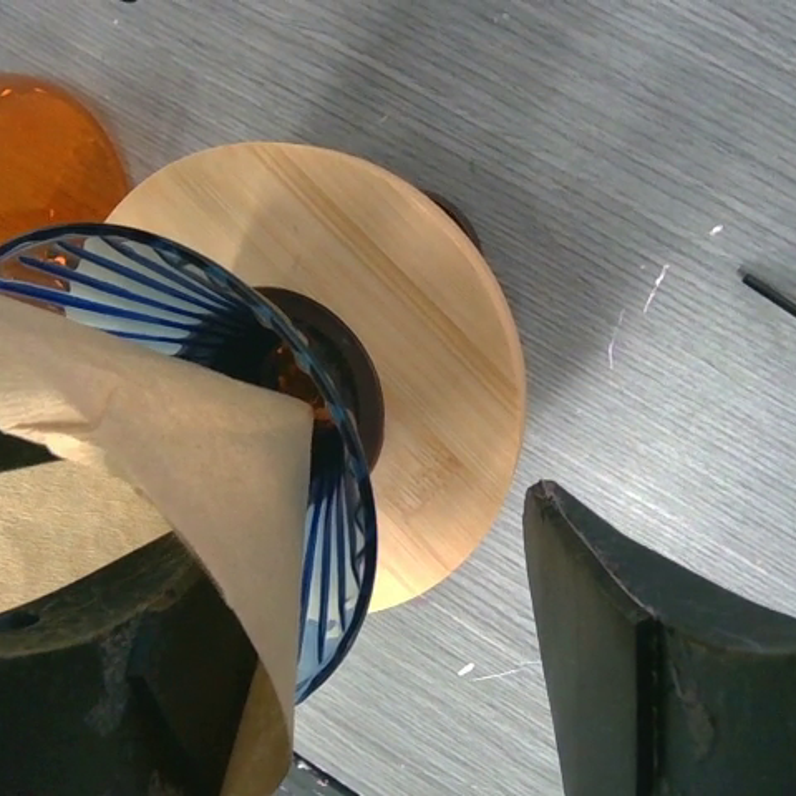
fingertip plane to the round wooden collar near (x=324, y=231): 0.05 m
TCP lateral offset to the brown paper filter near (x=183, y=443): 0.03 m to the left
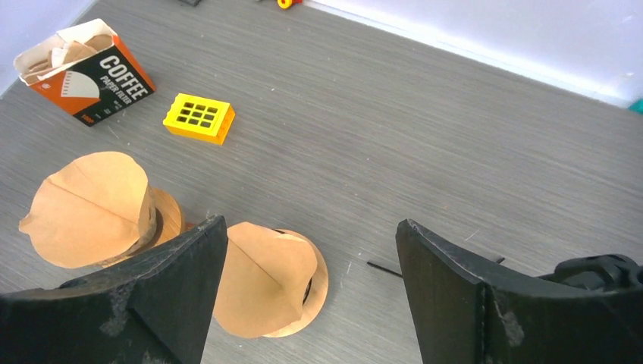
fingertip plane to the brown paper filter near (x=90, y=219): 0.08 m
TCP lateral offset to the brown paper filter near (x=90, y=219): 0.20 m to the left
